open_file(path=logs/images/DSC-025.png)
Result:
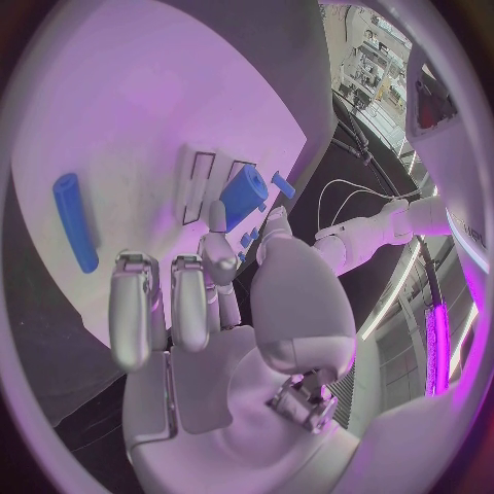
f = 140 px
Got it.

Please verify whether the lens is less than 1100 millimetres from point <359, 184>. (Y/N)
Y

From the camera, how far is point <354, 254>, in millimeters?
291

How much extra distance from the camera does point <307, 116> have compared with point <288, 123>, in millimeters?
31

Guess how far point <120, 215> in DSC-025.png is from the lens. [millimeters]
71

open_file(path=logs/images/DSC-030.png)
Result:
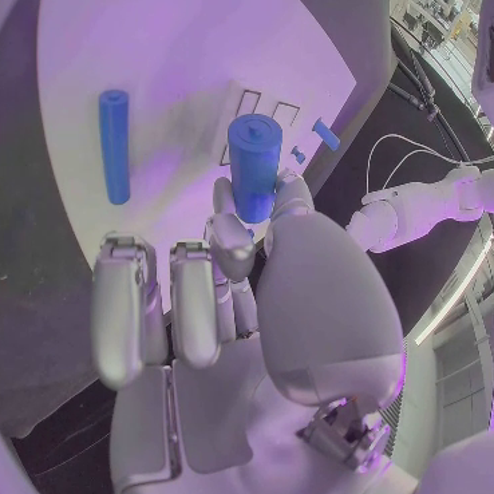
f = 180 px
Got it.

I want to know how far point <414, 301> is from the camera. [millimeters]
765

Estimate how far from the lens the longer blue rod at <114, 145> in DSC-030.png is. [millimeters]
65

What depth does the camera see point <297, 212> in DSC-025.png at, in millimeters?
743

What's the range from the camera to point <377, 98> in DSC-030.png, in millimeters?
435

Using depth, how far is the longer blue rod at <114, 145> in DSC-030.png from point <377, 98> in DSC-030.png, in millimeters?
740

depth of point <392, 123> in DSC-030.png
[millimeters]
494

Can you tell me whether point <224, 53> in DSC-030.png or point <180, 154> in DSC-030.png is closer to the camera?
point <224, 53> in DSC-030.png

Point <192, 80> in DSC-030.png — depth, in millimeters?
84

